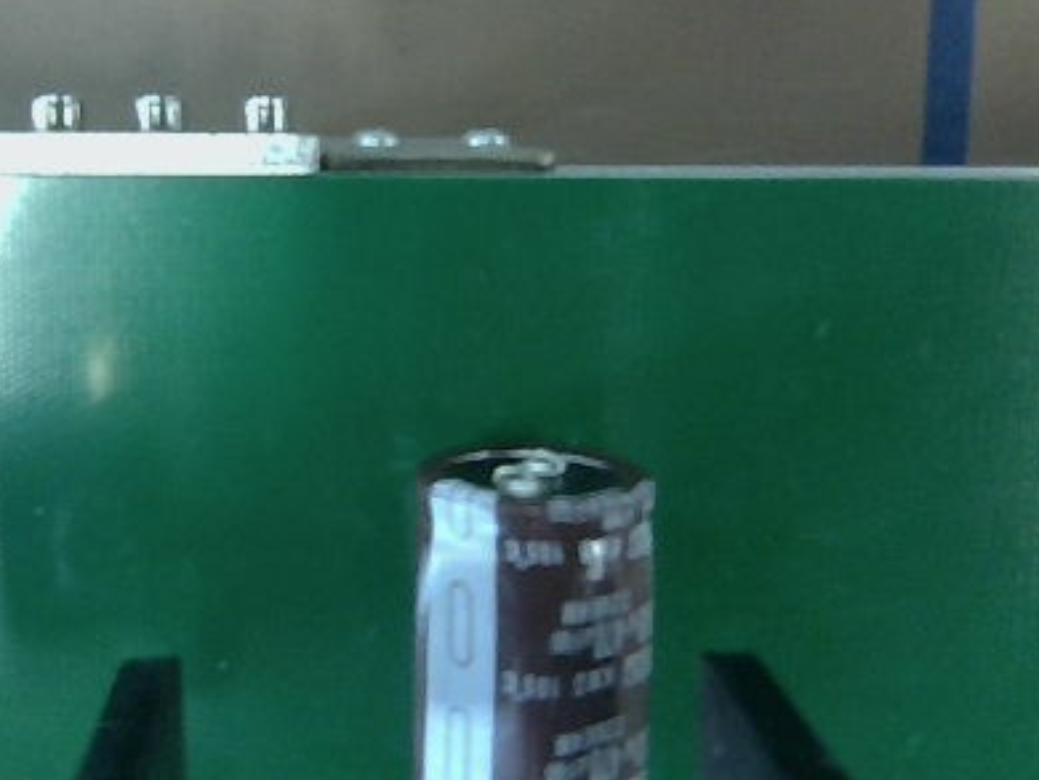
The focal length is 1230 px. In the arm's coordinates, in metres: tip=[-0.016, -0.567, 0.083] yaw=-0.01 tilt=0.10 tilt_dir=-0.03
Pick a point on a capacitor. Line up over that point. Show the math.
Capacitor: pixel (536, 672)
Going straight down, the gripper lands at: (432, 715)
Offset right in the image ≈ 0.012 m
Offset up in the image ≈ 0.009 m
Image right, in the arm's axes = (cos(yaw), sin(yaw)) = (cos(-0.01), sin(-0.01)) = (1.000, -0.010)
Image up, in the arm's axes = (-sin(yaw), cos(yaw)) = (0.010, 1.000)
Move = offset right × image right + offset up × image up = 0.012 × (1.000, -0.010) + 0.009 × (0.010, 1.000) = (0.012, 0.009) m
Goal = tip + move = (-0.016, -0.567) + (0.012, 0.009) = (-0.004, -0.558) m
Distance to move = √(0.012² + 0.009²) = 0.015 m
Lined up already (within 0.02 m)? 0.015 < 0.02, so yes
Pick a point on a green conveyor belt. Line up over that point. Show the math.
Green conveyor belt: pixel (145, 427)
Going straight down, the gripper lands at: (432, 715)
Offset right in the image ≈ -0.037 m
Offset up in the image ≈ 0.037 m
Image right, in the arm's axes = (cos(yaw), sin(yaw)) = (cos(-0.01), sin(-0.01)) = (1.000, -0.010)
Image up, in the arm's axes = (-sin(yaw), cos(yaw)) = (0.010, 1.000)
Move = offset right × image right + offset up × image up = -0.037 × (1.000, -0.010) + 0.037 × (0.010, 1.000) = (-0.037, 0.037) m
Goal = tip + move = (-0.016, -0.567) + (-0.037, 0.037) = (-0.053, -0.530) m
Distance to move = √((-0.037)² + 0.037²) = 0.052 m
Lined up already (within 0.02 m)? 0.052 ≥ 0.02, so no
